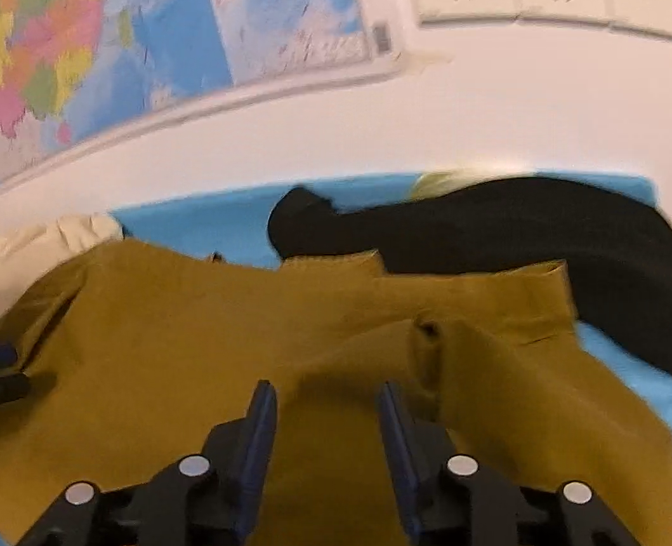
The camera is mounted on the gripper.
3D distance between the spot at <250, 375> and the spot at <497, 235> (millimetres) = 202
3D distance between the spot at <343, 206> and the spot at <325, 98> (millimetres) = 109
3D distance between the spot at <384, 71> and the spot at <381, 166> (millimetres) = 100
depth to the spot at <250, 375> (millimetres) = 197
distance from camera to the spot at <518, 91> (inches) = 11.8
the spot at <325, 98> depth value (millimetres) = 351
